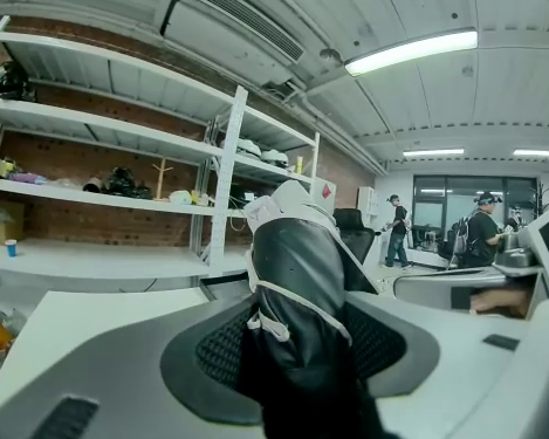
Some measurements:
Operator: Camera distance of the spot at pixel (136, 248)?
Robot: Roughly 134.9cm.
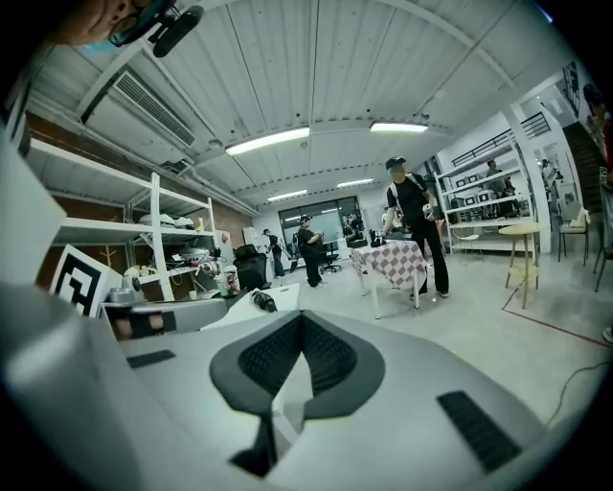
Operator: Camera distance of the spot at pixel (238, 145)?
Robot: Roughly 162.6cm.
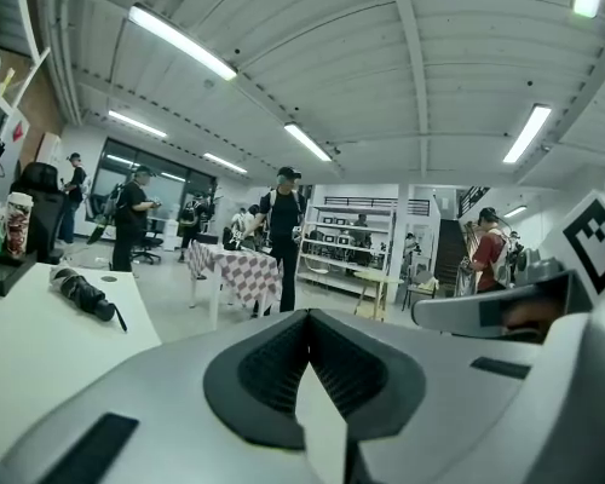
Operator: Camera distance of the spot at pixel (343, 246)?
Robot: Roughly 385.8cm.
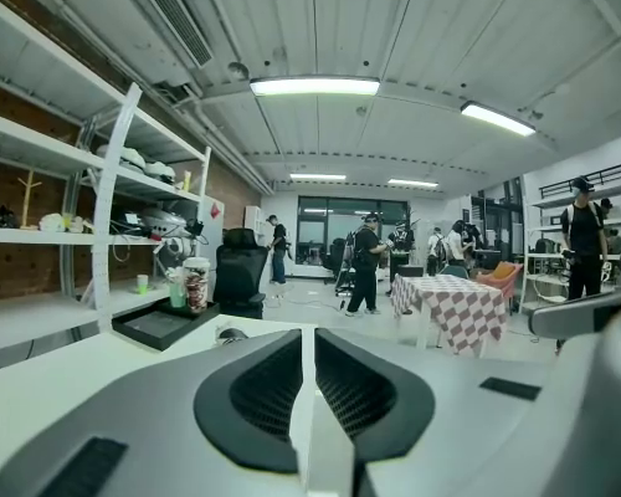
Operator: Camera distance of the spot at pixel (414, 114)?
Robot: Roughly 206.0cm.
